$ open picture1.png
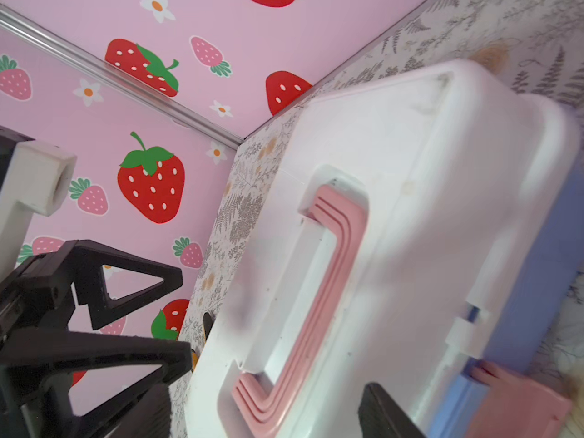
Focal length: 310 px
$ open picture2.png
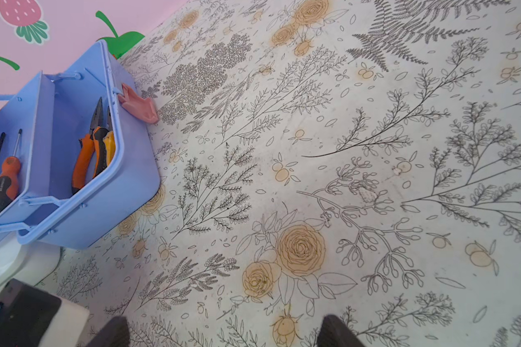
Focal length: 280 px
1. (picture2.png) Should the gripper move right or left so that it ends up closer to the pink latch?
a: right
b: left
b
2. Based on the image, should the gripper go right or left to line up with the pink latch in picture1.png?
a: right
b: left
a
